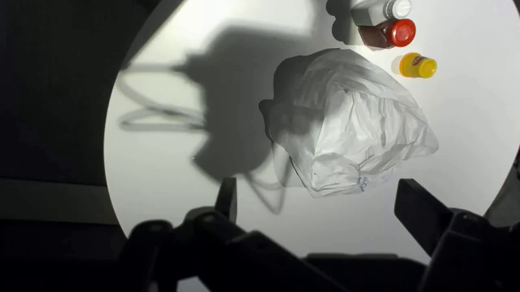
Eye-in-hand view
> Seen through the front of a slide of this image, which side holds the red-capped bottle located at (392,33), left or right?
right
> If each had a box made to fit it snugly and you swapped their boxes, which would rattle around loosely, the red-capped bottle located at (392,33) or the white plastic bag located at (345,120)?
the red-capped bottle
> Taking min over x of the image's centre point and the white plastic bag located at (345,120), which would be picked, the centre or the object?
the centre
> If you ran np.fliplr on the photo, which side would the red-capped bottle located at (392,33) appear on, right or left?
left
